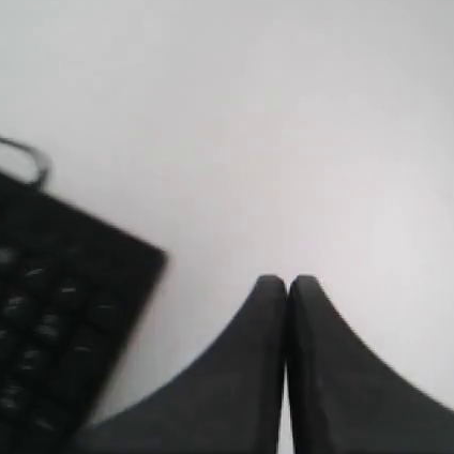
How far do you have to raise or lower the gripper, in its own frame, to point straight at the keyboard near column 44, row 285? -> 63 millimetres down
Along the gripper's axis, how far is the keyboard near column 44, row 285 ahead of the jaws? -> 135 millimetres
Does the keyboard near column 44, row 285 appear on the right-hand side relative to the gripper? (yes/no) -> No
